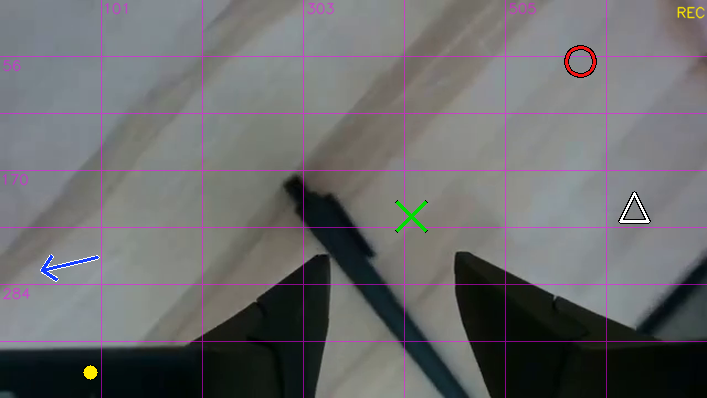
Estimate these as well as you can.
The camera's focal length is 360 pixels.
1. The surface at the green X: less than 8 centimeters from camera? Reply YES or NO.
NO
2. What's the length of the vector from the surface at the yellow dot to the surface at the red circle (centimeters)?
Approximately 16.7 centimeters
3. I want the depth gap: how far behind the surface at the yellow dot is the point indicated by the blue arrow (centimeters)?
Approximately 7.4 centimeters
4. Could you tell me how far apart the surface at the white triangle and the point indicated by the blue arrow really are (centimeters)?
Approximately 23.1 centimeters
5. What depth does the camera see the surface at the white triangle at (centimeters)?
Approximately 16.2 centimeters
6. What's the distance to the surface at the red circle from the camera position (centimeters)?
Approximately 13.6 centimeters
